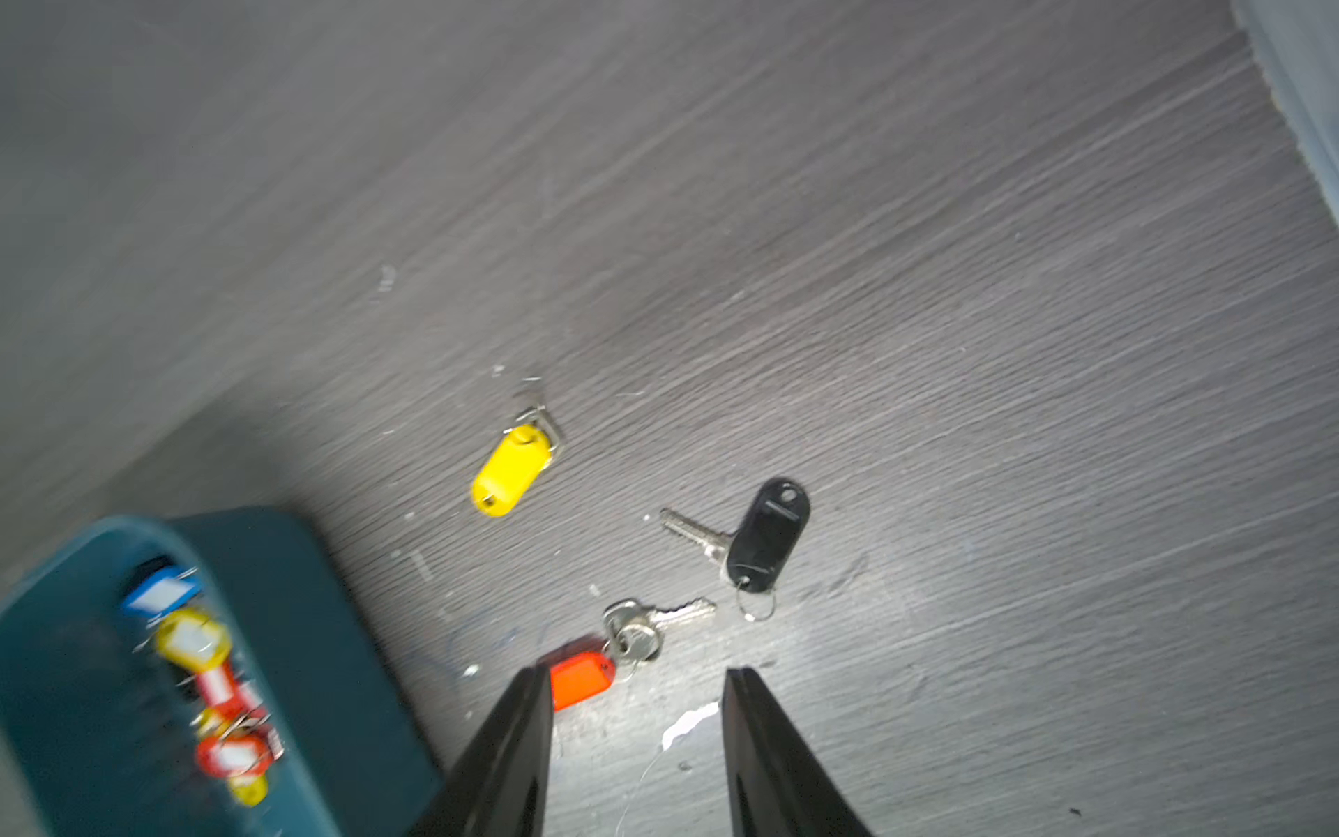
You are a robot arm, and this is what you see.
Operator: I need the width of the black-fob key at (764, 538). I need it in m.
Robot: 0.024 m
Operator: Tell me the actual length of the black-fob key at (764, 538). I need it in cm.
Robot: 5.0 cm
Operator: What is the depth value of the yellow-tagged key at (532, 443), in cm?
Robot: 21.9 cm
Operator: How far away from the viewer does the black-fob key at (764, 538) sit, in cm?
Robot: 20.3 cm
